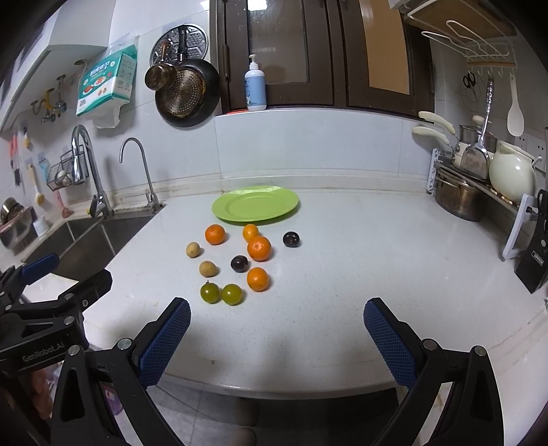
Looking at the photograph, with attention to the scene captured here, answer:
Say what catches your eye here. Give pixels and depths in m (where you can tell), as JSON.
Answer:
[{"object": "knife block", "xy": [534, 261]}, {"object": "empty green plate", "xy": [255, 203], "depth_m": 0.546}, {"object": "white jug", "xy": [512, 173]}]

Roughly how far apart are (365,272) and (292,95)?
55.8 centimetres

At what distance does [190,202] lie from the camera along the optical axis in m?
0.607

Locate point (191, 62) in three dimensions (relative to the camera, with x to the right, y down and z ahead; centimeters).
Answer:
(-24.4, -49.2, 41.3)

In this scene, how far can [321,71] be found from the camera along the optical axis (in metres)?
0.500

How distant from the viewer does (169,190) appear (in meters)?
0.657

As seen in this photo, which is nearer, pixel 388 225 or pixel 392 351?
pixel 392 351

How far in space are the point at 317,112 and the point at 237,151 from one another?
0.266m

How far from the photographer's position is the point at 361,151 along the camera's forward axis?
1.883 feet

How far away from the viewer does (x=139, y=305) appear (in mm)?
265

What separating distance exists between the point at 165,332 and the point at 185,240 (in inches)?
14.64

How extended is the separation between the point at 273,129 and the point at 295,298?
19.03 inches

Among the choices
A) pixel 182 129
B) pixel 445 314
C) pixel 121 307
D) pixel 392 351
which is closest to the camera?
pixel 392 351

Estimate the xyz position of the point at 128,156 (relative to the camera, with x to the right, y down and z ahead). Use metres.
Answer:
(-0.548, -0.289, 0.599)

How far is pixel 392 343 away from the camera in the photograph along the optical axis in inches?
2.85

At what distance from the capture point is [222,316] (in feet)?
0.834

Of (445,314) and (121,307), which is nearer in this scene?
(445,314)

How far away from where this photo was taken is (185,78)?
0.432 meters
